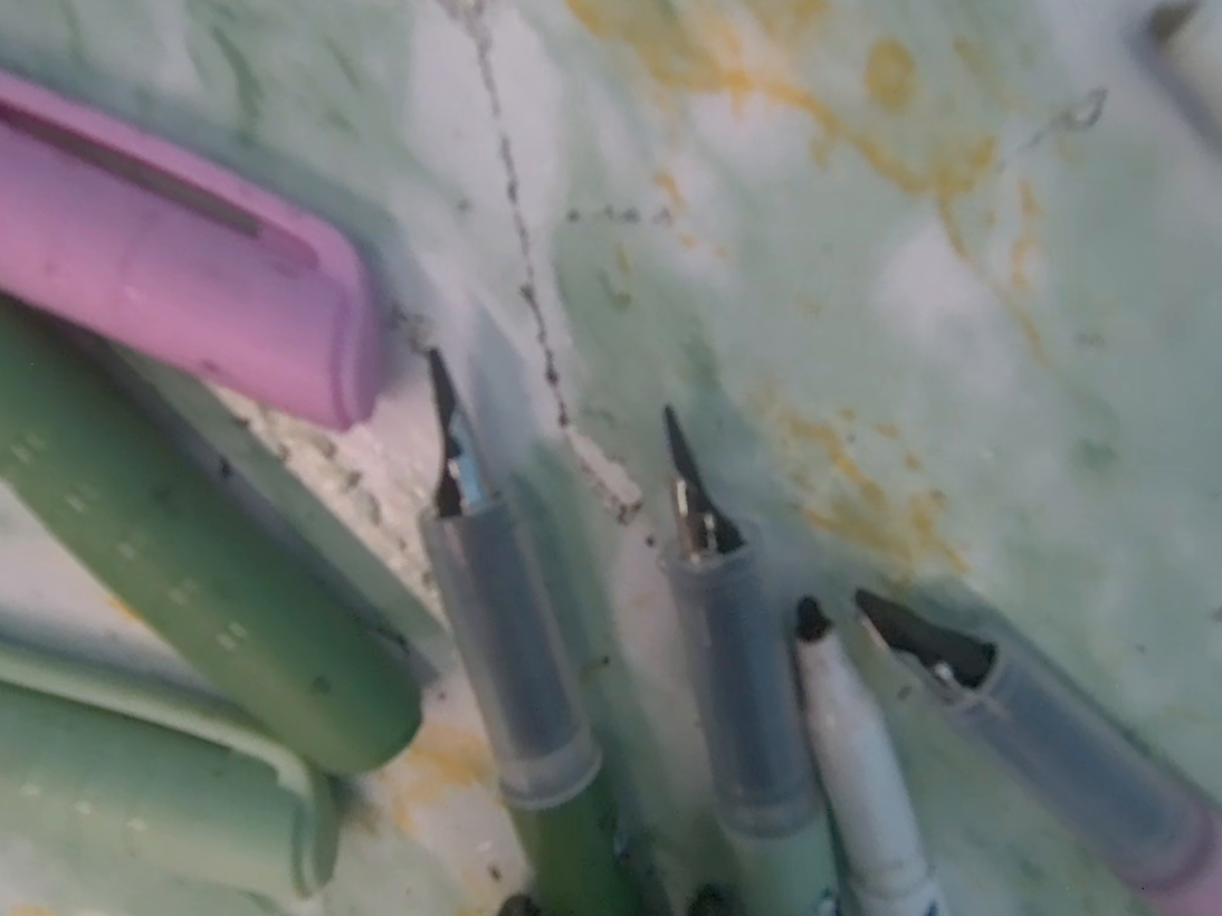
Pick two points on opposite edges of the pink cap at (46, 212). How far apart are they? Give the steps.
Physical size ~ 1.7 cm
Edge pixels: (12, 293), (92, 108)
Apparent size = sqrt((92 - 12)**2 + (293 - 108)**2) = 202 px
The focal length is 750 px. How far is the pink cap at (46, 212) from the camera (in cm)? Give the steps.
Distance from the camera = focal length * physical size / apparent size = 750 * 1.7 / 202 = 6.3 cm
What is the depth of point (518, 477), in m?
0.080
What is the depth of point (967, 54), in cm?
6.6
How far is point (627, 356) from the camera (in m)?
0.076
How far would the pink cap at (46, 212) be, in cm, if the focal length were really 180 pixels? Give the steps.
Distance from the camera = focal length * physical size / apparent size = 180 * 1.7 / 202 = 1.5 cm
